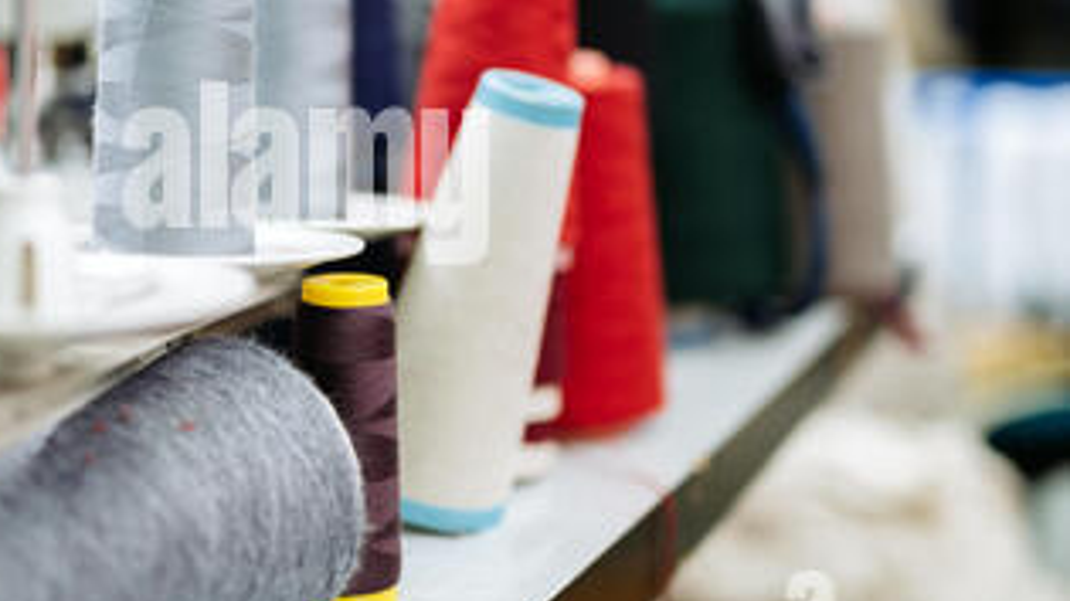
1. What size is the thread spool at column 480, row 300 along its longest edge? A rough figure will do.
~160 mm.
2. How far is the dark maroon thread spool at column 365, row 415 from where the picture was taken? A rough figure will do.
~859 mm.
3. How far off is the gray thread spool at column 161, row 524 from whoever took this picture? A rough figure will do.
~768 mm.
